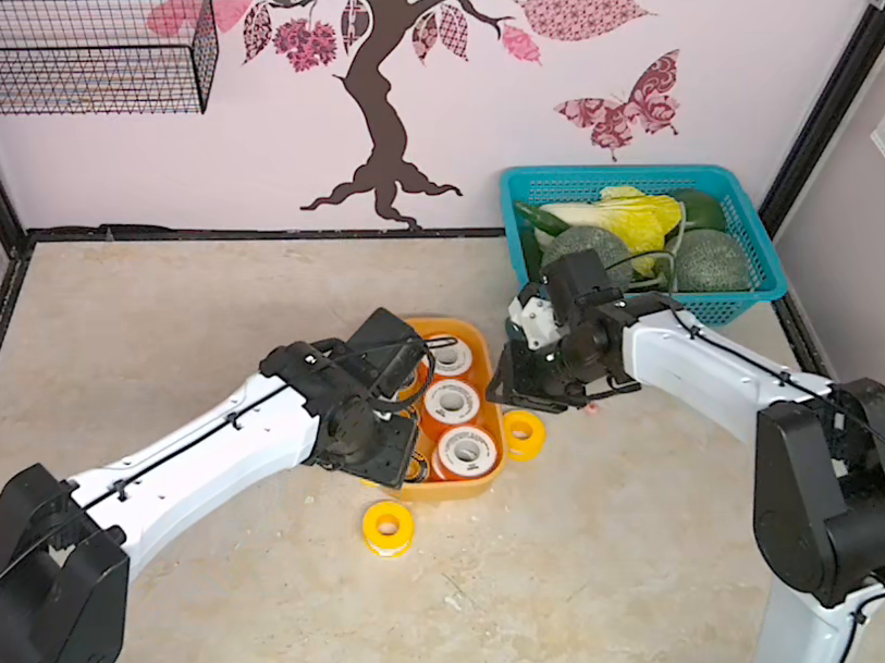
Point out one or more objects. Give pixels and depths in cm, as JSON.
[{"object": "teal plastic basket", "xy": [544, 187], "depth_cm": 119.3}]
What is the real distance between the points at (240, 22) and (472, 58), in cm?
31.5
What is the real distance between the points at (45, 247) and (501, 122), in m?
0.720
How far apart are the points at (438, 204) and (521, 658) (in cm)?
67.2
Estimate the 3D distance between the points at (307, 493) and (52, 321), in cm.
45.8
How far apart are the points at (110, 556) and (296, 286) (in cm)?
75.5
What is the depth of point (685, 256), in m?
1.056
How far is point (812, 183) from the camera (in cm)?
116.2
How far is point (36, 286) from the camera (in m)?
1.178
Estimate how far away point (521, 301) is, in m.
0.932
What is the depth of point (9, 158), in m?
1.200
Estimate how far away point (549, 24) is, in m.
1.031
